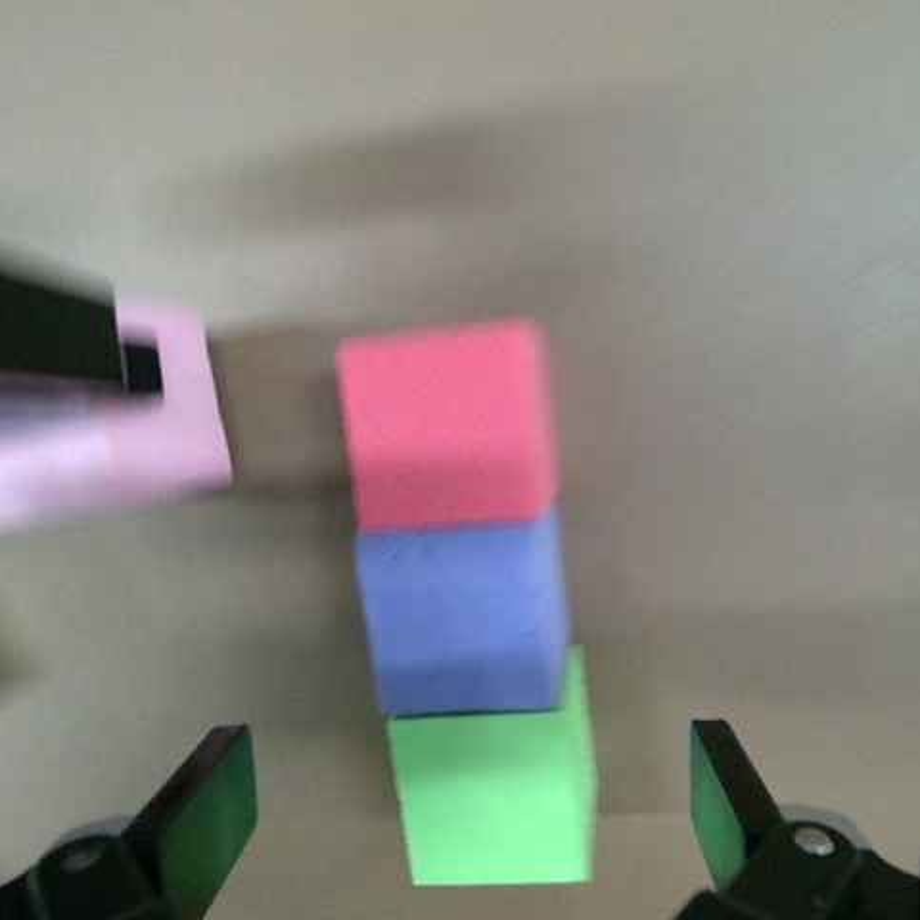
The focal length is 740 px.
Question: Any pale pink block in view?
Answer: Yes

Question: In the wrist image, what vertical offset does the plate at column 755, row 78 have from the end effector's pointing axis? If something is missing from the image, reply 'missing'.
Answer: missing

